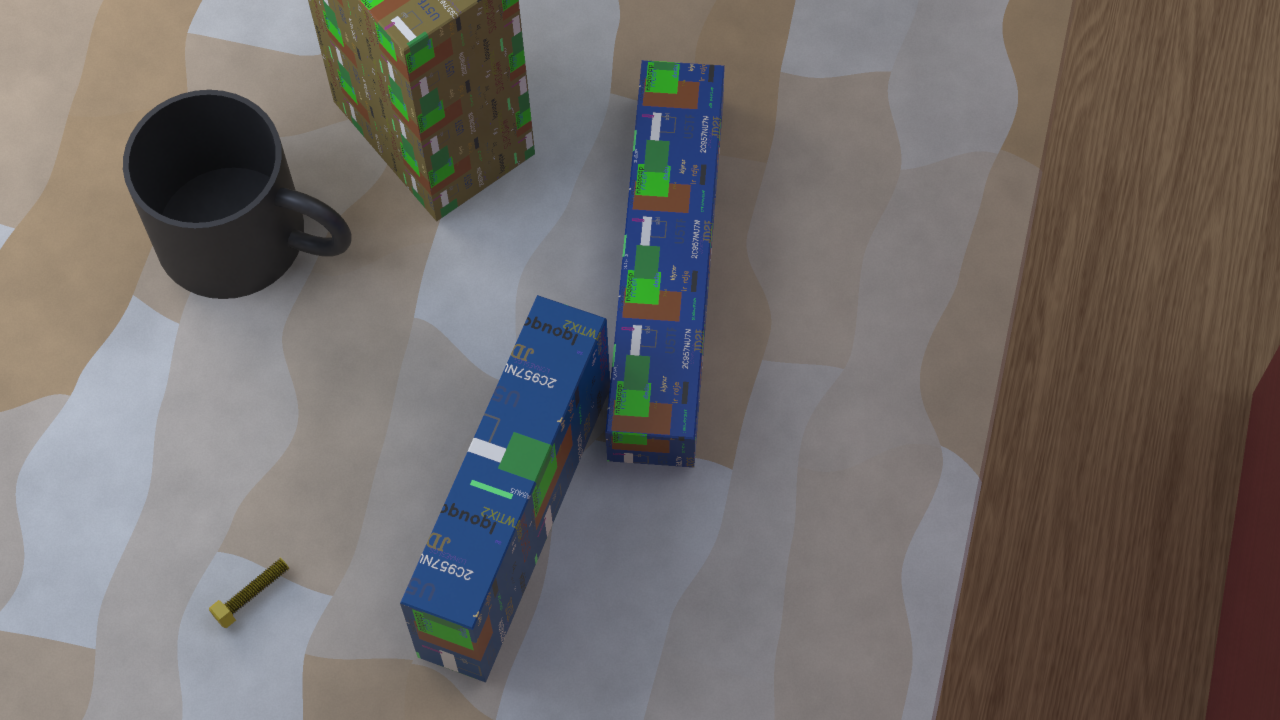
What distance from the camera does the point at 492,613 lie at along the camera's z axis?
43.44 inches

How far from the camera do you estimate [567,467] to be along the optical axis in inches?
45.94

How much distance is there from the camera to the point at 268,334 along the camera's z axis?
1.227m

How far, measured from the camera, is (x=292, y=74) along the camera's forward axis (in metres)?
1.294

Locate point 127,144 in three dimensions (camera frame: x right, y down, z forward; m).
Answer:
(-0.260, -0.109, 1.185)

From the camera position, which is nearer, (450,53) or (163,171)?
(450,53)

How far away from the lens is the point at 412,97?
1137mm

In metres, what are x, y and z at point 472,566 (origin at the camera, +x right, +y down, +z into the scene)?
(-0.078, 0.096, 1.083)

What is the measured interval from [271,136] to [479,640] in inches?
11.44

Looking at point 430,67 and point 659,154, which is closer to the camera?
point 430,67

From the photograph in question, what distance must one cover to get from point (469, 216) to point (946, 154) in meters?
0.261

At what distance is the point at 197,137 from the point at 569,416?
26.8cm

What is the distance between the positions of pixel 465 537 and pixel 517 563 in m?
0.043

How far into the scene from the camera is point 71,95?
1.290 m

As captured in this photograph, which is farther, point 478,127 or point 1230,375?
point 1230,375

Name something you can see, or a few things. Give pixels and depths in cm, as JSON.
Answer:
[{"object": "mug", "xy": [216, 179], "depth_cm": 126.2}]

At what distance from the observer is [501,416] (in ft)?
3.657

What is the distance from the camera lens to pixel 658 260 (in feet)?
3.935
